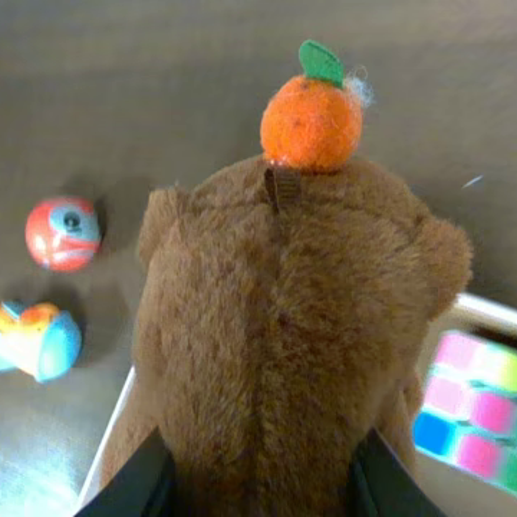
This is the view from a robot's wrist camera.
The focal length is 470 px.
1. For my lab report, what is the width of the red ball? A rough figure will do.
~0.06 m.
